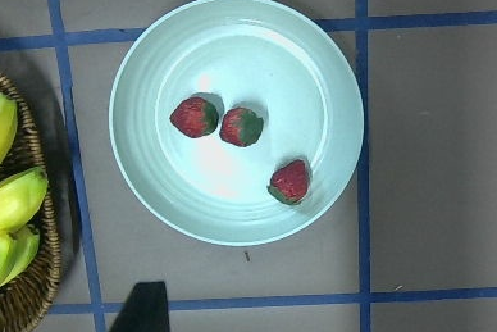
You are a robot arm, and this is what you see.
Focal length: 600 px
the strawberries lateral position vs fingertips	Left 10 centimeters
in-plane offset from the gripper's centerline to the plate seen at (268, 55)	Left 5 centimeters, then up 4 centimeters
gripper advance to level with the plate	32 centimeters
